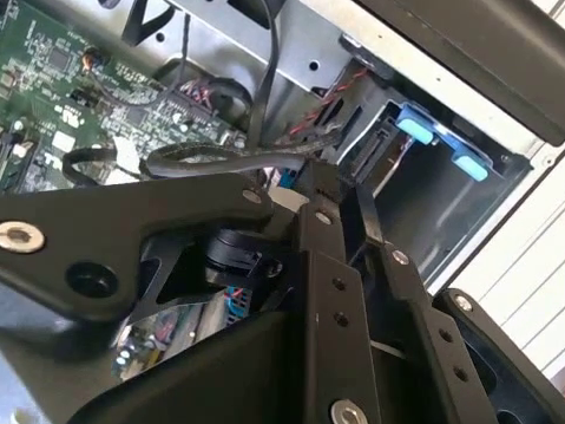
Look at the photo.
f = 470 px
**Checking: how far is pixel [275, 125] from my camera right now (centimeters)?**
34.8 cm.

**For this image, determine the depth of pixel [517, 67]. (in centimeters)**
17.1 cm.

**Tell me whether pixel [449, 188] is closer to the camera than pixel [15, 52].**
Yes.

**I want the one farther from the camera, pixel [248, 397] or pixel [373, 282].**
Pixel [373, 282].

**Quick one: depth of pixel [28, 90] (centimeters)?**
33.0 cm.

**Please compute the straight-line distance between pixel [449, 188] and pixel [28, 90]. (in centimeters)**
28.5 cm.

